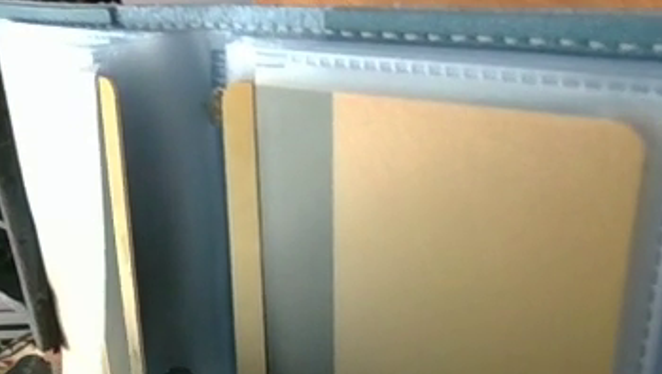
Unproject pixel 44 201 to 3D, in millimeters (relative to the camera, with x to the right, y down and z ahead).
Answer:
(-58, 2, 159)

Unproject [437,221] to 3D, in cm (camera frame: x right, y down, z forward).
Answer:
(1.1, 0.4, 9.5)

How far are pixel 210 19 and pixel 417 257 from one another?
0.149 ft

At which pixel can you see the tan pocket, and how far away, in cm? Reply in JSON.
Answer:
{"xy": [475, 280], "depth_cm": 9.4}

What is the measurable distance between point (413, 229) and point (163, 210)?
48 mm

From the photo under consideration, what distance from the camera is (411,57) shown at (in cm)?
9.2

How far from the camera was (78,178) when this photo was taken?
0.140 metres

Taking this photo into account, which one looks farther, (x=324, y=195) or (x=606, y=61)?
(x=324, y=195)

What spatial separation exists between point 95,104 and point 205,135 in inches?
0.74

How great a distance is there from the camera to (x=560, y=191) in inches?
3.29

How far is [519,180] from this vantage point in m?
0.086

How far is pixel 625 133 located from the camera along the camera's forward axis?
7.7 cm

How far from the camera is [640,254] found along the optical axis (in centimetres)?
8.0

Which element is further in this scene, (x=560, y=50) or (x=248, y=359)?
(x=248, y=359)

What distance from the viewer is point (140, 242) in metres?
0.131

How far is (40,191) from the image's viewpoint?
15.9cm

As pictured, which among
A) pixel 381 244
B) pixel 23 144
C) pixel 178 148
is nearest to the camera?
pixel 381 244

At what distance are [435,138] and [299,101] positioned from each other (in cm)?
2.1
